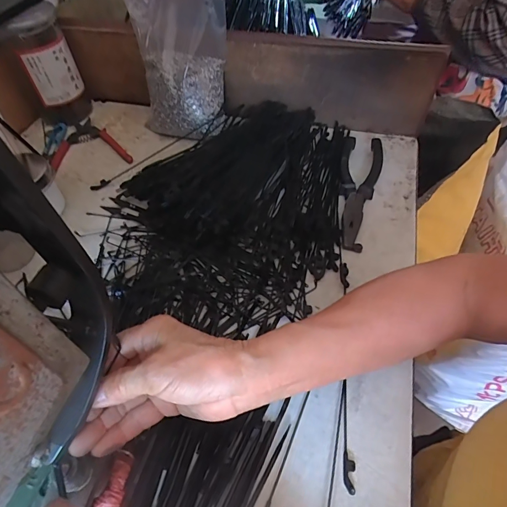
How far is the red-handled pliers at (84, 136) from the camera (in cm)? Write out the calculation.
Edges: (51, 165), (132, 157)
True span across the view: about 12.3 cm
Span in the image = sqrt((132 - 51)^2 + (165 - 157)^2) = 81 px
Focal length: about 370 px
Distance = focal length * true span / span in the image = 370 * 12.3 / 81 = 56.2 cm
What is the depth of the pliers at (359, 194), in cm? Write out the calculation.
Edges: (373, 138), (348, 250)
True span across the view: about 14.1 cm
Span in the image = sqrt((373 - 348)^2 + (250 - 138)^2) = 115 px
Distance = focal length * true span / span in the image = 370 * 14.1 / 115 = 45.4 cm
